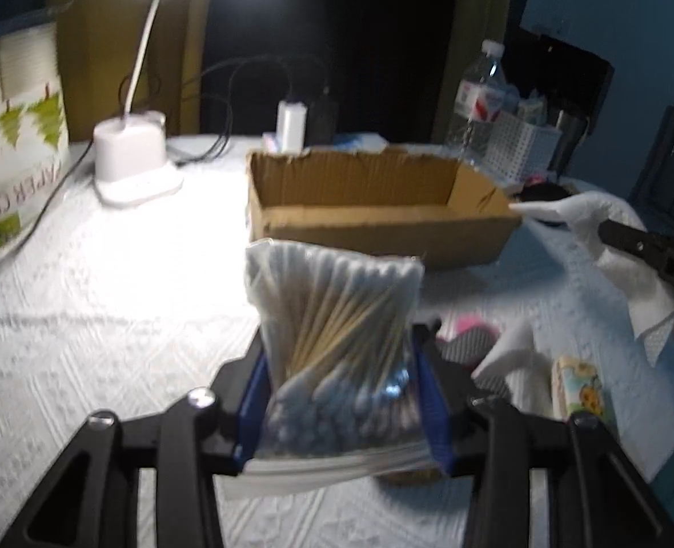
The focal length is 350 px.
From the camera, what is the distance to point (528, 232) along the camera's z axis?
430 mm

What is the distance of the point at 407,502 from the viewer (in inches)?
6.83

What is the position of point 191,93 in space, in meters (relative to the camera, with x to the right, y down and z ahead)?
(-0.258, -0.311, 0.515)

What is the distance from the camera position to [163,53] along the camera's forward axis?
1.457 ft

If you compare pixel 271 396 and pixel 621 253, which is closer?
pixel 271 396

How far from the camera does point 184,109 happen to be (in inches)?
21.02

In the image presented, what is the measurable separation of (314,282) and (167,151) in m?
0.42

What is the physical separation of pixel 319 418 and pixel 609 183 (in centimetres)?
234.4

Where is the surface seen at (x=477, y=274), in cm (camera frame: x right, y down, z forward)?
(14.6, 0.2, 34.5)

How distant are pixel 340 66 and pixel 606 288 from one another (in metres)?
0.82

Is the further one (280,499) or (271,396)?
(280,499)

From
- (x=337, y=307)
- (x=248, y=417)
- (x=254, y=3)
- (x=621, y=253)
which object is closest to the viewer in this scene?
(x=248, y=417)

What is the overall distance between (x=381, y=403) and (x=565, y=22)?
2.34 metres

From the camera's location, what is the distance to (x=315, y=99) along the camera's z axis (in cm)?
41.6

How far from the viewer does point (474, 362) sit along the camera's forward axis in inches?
8.41

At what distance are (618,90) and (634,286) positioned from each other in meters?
2.08

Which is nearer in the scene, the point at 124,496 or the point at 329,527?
the point at 124,496

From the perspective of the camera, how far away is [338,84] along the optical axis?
33.83 inches

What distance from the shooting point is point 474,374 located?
0.655 ft

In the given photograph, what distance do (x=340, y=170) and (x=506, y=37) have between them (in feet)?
5.07

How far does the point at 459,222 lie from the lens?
285 millimetres

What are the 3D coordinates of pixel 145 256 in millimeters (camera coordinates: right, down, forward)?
(-172, -13, 281)

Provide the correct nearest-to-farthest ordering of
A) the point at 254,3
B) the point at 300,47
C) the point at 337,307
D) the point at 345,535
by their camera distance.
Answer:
the point at 337,307 → the point at 345,535 → the point at 254,3 → the point at 300,47
